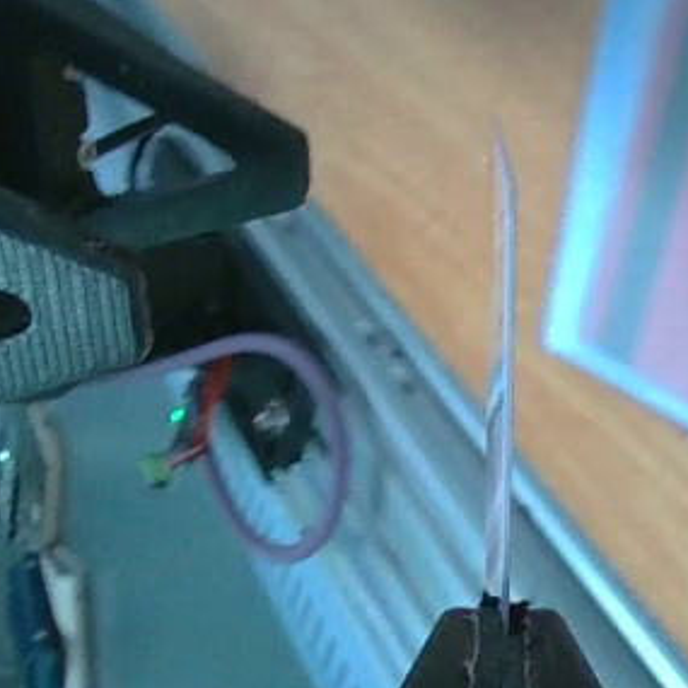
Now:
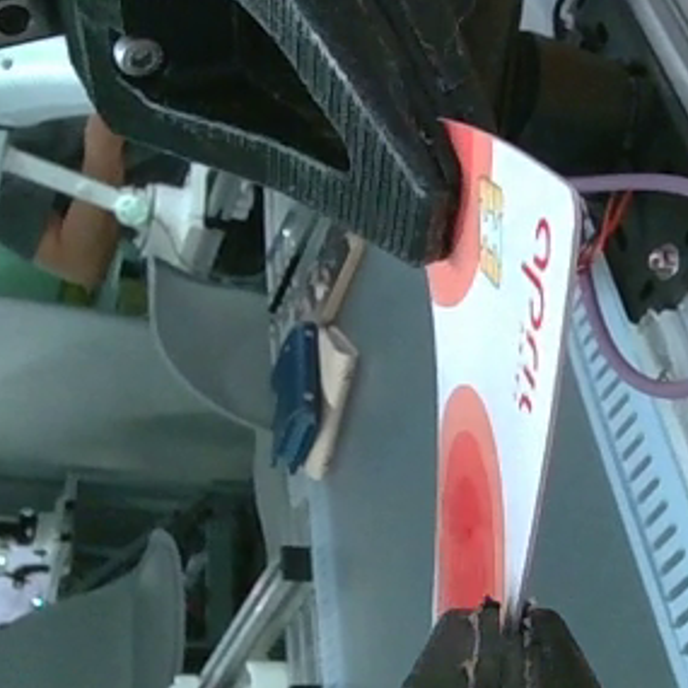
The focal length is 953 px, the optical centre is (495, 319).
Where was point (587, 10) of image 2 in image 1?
[160, 177]
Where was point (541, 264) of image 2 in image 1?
moved
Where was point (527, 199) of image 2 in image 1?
moved
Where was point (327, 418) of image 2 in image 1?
[69, 650]
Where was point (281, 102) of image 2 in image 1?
moved
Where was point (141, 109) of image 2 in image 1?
moved
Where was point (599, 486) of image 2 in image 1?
[295, 659]
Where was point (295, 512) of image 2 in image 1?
out of view
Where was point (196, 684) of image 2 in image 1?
out of view
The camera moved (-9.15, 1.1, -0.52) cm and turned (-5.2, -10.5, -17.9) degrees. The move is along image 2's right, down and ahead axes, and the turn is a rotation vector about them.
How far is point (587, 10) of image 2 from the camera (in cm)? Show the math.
In image 1: (160, 177)
Lens distortion: small
Without the rotation = (160, 177) rotated by (5.2, 10.5, 17.9) degrees = (410, 28)
Parallax in x = 410 − 587 = -177 px
Pixels from centre = 410 − 495 = -85 px
Depth = (focal length × move right − pixels from centre × move ahead) ÷ parallax = (953 × (-9.15) − (-85) × (-0.52)) ÷ (-177) = (-8719.95 − 44.2) ÷ (-177) = -8764.15 ÷ (-177) = 49.5 cm
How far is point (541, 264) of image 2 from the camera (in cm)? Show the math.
In image 1: it moved, so can't triangulate
Depth by eye ≈ 8.7 cm
